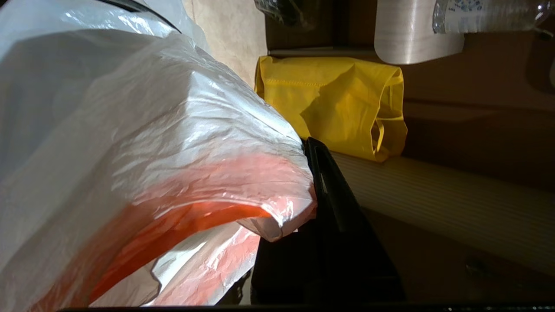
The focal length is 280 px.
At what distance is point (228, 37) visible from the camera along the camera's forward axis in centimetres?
67.9

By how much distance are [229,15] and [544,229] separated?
776mm

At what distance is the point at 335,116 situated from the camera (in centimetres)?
69.3

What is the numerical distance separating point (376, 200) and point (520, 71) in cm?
49.2

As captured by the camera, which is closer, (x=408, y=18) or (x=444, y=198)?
(x=408, y=18)

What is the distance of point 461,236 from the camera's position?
1.893 feet

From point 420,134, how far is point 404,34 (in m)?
0.518

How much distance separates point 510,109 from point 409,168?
0.346 m

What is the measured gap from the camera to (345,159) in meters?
0.755

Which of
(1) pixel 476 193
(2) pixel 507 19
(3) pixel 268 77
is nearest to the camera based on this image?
(2) pixel 507 19

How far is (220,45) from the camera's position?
66.9 centimetres

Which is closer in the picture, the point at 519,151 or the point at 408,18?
the point at 408,18

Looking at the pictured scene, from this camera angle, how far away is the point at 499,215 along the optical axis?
550mm

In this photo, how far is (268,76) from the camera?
735 millimetres

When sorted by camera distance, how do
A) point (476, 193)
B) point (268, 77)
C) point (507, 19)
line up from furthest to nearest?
1. point (268, 77)
2. point (476, 193)
3. point (507, 19)

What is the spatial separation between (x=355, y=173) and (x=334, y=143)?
0.308ft

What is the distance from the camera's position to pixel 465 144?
843 mm

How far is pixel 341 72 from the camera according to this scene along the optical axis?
0.610m

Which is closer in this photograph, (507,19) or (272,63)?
(507,19)

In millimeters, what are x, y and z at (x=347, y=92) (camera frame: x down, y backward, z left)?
(-145, -625, -160)

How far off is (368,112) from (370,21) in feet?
1.422

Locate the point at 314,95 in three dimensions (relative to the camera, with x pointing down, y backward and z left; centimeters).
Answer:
(-15.5, -69.5, -9.5)

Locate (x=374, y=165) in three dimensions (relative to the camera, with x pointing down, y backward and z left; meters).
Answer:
(0.017, -0.707, -0.247)
